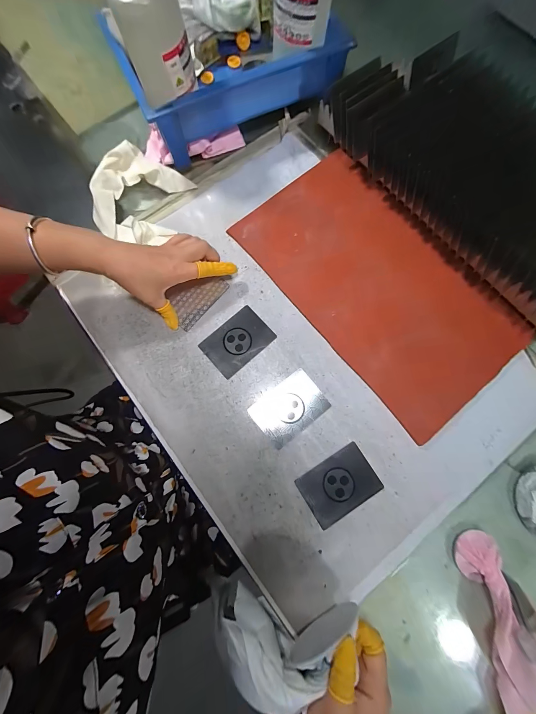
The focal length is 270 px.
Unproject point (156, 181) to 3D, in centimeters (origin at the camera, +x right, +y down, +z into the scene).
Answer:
(-17.0, -26.8, 41.7)

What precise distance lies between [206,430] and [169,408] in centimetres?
5.4

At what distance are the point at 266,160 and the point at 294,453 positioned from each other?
17.18 inches

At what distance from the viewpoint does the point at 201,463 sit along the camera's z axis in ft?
1.076

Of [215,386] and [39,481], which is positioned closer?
[39,481]

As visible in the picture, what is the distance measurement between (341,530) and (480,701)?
203mm

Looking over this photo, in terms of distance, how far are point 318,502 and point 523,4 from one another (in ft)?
4.172

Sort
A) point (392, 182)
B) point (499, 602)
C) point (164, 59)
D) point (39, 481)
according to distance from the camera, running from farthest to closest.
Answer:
point (392, 182) → point (164, 59) → point (499, 602) → point (39, 481)

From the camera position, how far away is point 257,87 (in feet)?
1.222

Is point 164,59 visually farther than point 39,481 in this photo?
Yes

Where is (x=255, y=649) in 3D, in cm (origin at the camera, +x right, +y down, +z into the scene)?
(-1.2, 27.6, 25.8)

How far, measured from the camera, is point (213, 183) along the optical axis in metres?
0.421

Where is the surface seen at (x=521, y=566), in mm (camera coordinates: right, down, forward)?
(288, 238, 311)

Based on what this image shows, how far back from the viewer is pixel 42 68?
0.511 metres

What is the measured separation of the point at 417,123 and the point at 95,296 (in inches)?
19.09

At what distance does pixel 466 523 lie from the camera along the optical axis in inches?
12.53

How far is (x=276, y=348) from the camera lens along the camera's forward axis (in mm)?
361

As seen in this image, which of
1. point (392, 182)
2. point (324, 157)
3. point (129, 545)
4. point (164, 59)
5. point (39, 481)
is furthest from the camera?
point (324, 157)

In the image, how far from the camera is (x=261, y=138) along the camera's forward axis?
1.460ft

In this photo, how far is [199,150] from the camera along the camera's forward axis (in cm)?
42.1

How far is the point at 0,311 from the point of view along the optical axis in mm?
1207

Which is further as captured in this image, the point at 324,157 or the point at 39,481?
the point at 324,157

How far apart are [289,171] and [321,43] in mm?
148
